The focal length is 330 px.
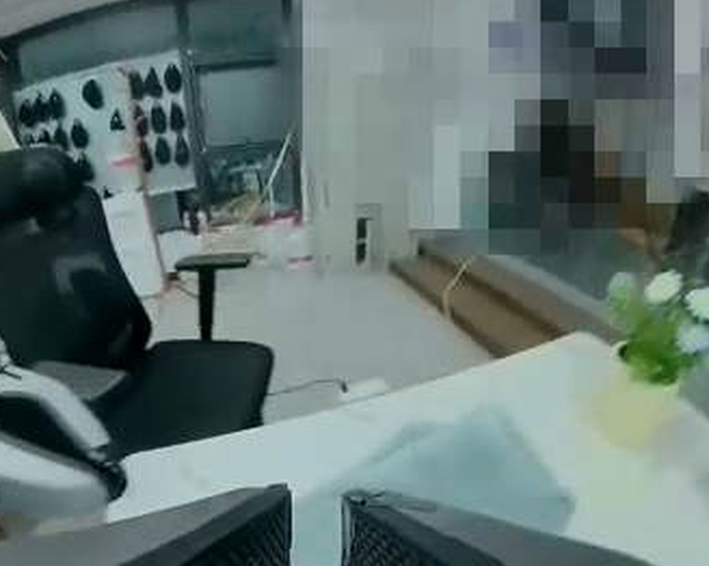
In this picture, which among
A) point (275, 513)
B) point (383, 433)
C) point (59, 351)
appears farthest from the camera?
point (59, 351)

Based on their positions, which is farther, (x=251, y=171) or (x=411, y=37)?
(x=251, y=171)

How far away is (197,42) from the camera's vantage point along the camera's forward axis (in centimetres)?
237.2

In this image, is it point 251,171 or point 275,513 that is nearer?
point 275,513

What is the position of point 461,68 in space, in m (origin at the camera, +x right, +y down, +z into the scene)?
(0.911, -1.807, 2.517)

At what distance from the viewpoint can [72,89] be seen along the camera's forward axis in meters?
2.096

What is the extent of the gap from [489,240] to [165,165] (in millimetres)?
2990

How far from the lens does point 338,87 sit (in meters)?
2.227

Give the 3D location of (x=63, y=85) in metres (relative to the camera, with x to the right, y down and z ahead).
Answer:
(-2.452, -1.860, 2.050)

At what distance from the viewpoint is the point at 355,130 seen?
2380 millimetres

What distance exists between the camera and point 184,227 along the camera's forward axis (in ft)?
9.133

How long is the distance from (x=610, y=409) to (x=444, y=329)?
171.0 cm

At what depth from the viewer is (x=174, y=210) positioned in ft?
9.004

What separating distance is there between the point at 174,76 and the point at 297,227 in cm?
177.3

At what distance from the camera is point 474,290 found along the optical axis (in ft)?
7.430

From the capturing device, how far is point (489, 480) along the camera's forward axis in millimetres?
260

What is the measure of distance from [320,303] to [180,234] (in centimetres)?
146.6

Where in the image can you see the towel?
(478, 461)
